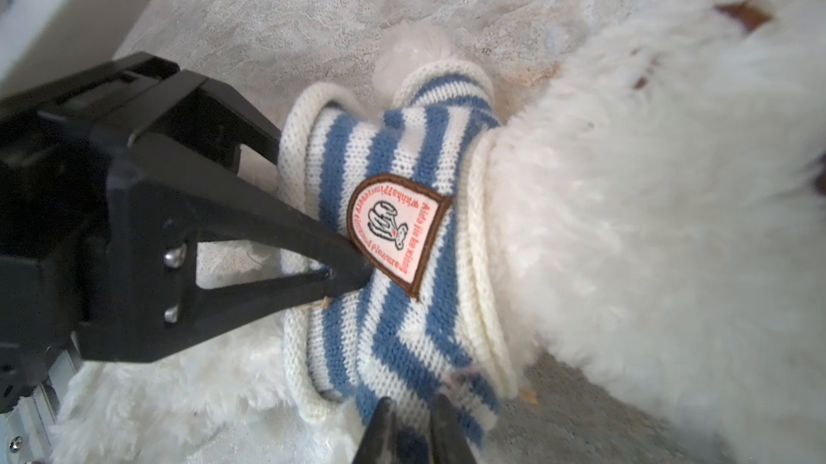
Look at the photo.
[request] How far is the fluffy white plush teddy bear seen at [680, 198] laterally from where the fingertips are? Give it in inches.
[reply] About 2.4 inches right, I think.
[request] Give the sideways, vertical and forward/back distances from the fingertips to the blue-and-white striped knit sweater seen at [385, 341]. Give it in inches.
[reply] 0.2 inches left, 0.2 inches up and 0.9 inches forward to reach the blue-and-white striped knit sweater seen at [385, 341].
